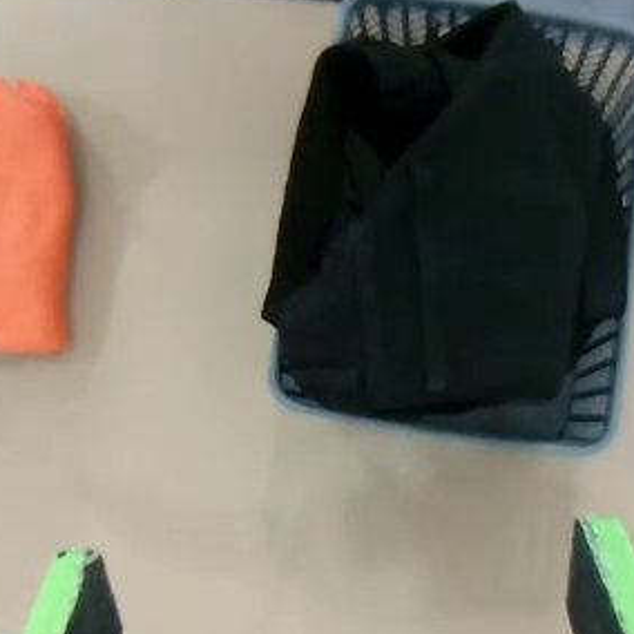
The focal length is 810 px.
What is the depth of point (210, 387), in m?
0.635
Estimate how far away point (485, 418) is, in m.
0.618
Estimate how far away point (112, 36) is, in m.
0.687
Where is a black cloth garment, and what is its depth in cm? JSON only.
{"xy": [454, 231], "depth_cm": 44.8}
